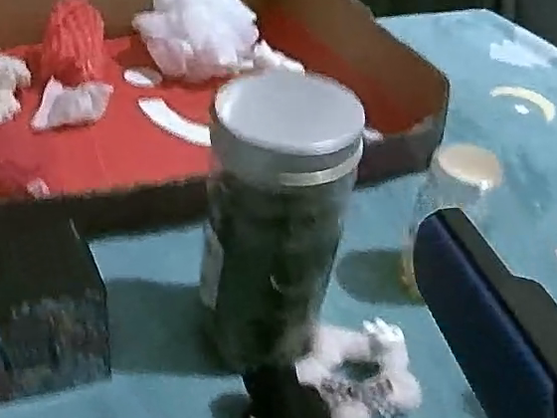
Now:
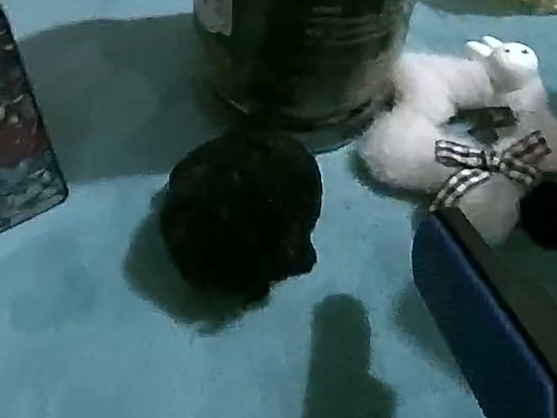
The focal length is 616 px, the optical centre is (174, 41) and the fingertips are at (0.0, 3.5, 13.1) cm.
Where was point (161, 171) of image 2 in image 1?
[166, 373]
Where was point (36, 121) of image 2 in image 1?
[105, 336]
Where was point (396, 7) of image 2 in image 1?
[306, 306]
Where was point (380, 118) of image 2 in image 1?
[296, 360]
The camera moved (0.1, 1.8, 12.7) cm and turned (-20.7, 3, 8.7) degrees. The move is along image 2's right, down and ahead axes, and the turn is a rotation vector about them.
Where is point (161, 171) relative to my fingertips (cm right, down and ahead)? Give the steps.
Same point in image 1: (166, 373)
Lens distortion: too large to triangulate
Depth ~ 15.7 cm
Right of the camera = (x - centre x) * depth / focal length = (161 - 174) * 15.7 / 616 = -0.3 cm
Down from the camera = (y - centre y) * depth / focal length = (171 - 41) * 15.7 / 616 = 3.3 cm
From the fingertips = (right, down, depth) - fingertips = (-0.3, 3.3, 15.7) - (0.0, 3.5, 13.1) = (-0.3, -0.2, 2.6) cm
If I closed now, would that point be between the fingertips? no
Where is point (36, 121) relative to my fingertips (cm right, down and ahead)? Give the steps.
Same point in image 1: (105, 336)
Lens distortion: large, but it has little effect on this depth
Without the rotation = (105, 336) rotated by (20.7, -3, -8.7) degrees = (106, 104)
Parallax in x = 106 - 36 = 70 px
Pixels from centre = 106 - 174 = -68 px
Depth = (focal length * move right - pixels from centre * move ahead) / parallax = (616 * 0.1 - (-68) * 12.7) / 70 = (61.6 - (-863.6)) / 70 = 925.2 / 70 = 13.2 cm
Right of the camera = (x - centre x) * depth / focal length = (36 - 174) * 13.2 / 616 = -3.0 cm
Down from the camera = (y - centre y) * depth / focal length = (121 - 41) * 13.2 / 616 = 1.7 cm
From the fingertips = (right, down, depth) - fingertips = (-3.0, 1.7, 13.2) - (0.0, 3.5, 13.1) = (-3.0, -1.8, 0.1) cm
If I closed now, would that point be between the fingertips? maybe
